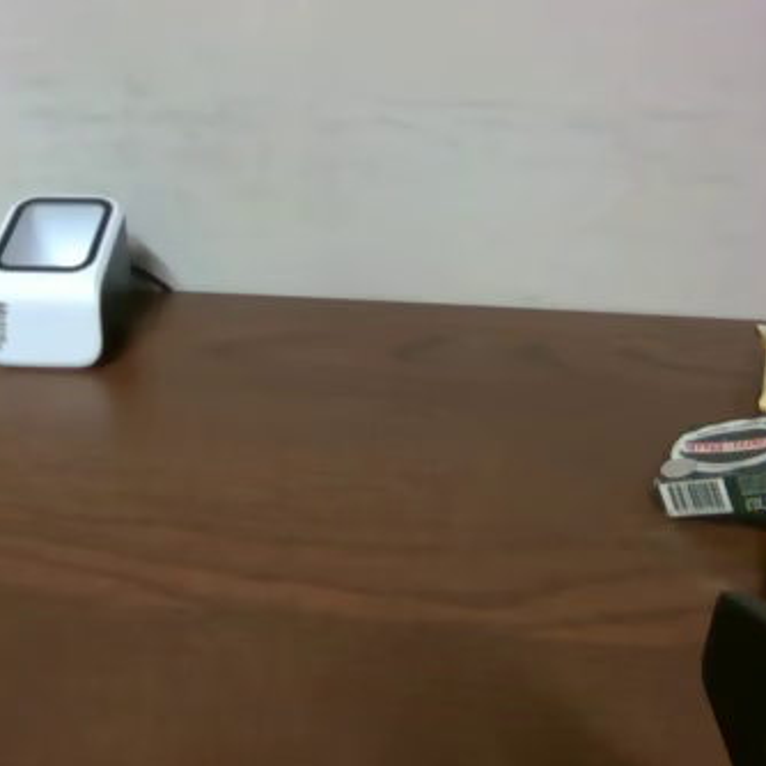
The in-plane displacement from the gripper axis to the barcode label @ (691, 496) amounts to 18.7 centimeters to the right and 11.8 centimeters down.
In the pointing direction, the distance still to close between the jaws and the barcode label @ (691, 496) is 24.2 centimeters.
